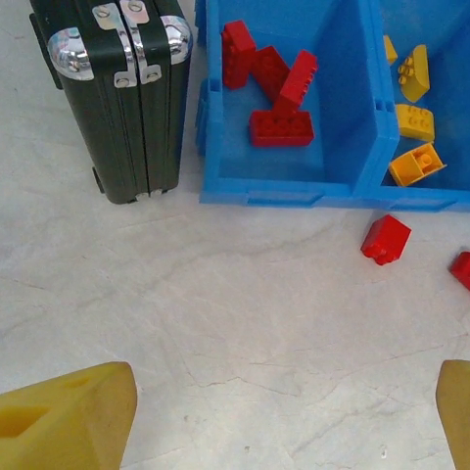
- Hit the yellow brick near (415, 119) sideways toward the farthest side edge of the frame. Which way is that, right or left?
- left
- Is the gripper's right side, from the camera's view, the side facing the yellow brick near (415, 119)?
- yes
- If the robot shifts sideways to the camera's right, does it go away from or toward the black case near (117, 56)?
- away from
